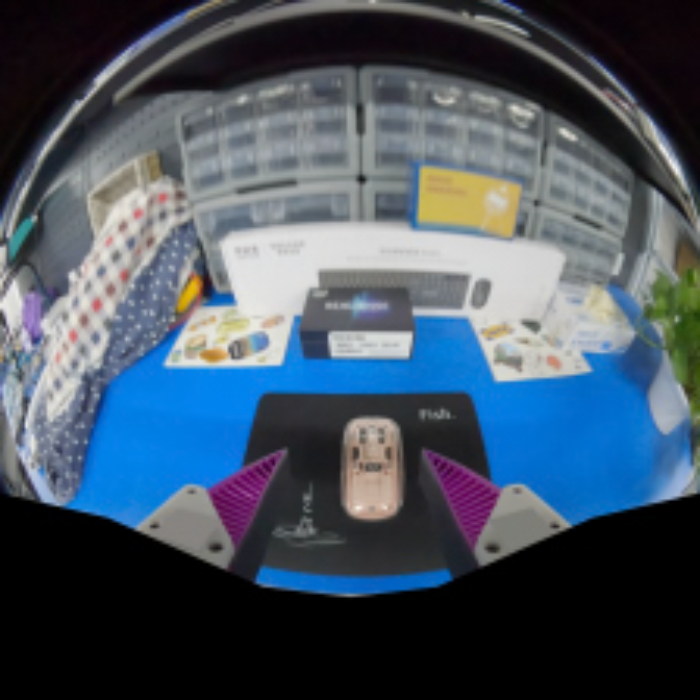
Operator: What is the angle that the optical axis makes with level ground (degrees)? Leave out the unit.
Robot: 45
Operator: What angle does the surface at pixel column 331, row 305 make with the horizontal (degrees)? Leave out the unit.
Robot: 4
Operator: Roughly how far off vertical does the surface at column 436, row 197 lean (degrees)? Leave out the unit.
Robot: 0
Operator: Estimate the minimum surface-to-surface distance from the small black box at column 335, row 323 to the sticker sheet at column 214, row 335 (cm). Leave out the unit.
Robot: 3.6
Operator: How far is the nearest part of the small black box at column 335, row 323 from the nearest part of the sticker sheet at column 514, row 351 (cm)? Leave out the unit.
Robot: 11.4
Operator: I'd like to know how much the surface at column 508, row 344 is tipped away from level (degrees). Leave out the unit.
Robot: 1
